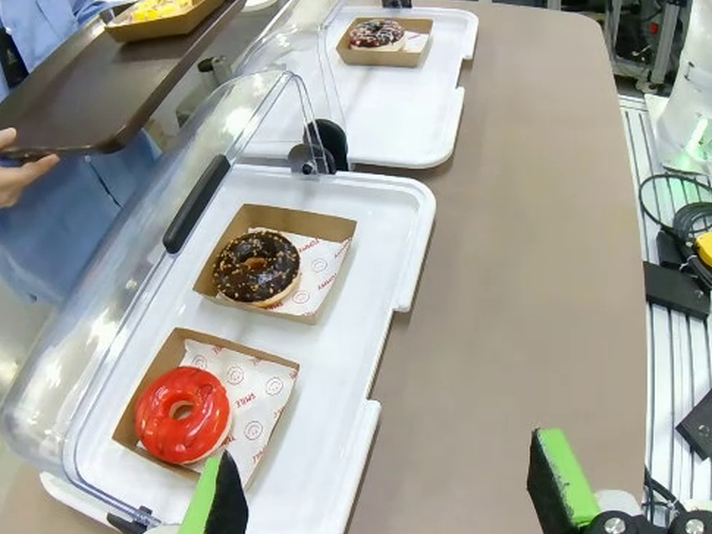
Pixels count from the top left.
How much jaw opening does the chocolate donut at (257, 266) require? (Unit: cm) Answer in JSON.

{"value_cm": 9.1}

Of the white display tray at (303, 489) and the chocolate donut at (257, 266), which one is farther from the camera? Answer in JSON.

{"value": "chocolate donut"}

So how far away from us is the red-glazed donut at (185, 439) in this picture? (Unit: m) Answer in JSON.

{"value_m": 0.440}

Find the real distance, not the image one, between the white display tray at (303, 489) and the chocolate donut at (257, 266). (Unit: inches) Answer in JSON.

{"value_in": 9.3}

